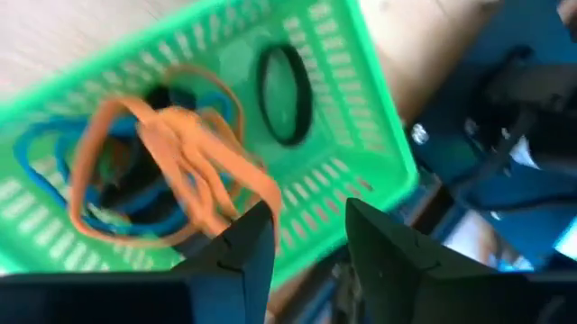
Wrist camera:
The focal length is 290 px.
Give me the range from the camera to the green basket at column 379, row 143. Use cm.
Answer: 14.5 cm
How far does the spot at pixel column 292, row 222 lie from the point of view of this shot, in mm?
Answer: 157 mm
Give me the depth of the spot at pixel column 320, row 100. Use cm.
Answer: 16.6 cm
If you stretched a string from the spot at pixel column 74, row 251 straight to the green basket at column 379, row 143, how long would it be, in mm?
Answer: 143 mm
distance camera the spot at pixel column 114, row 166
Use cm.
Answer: 12.5 cm
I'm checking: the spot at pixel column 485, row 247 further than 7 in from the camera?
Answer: yes
